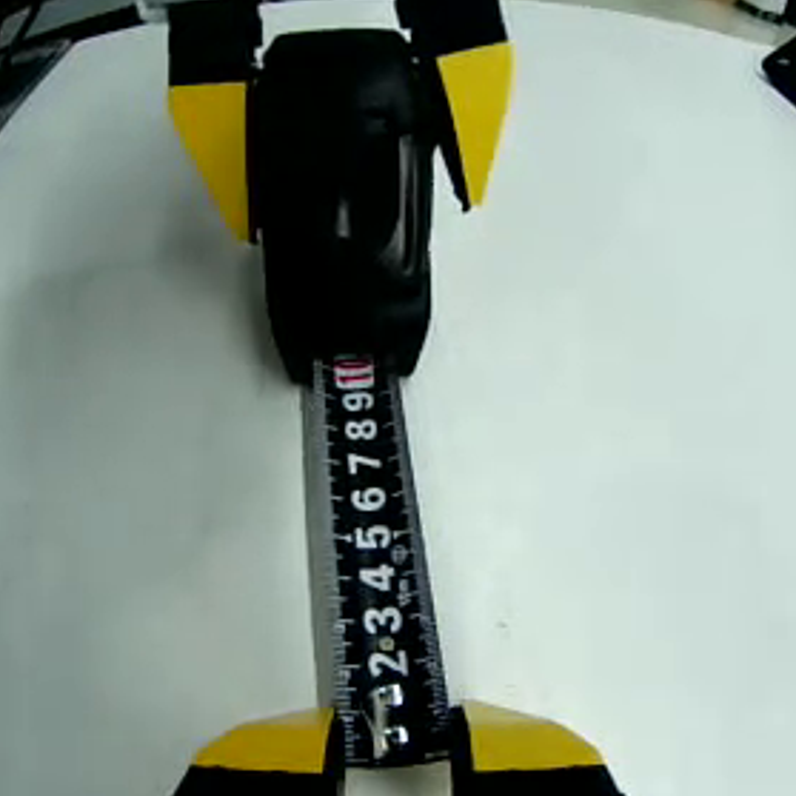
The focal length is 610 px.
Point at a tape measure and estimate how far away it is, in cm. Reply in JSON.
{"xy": [386, 660], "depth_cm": 12.3}
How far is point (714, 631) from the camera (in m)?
0.132
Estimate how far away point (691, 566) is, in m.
0.143
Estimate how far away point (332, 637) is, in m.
0.126
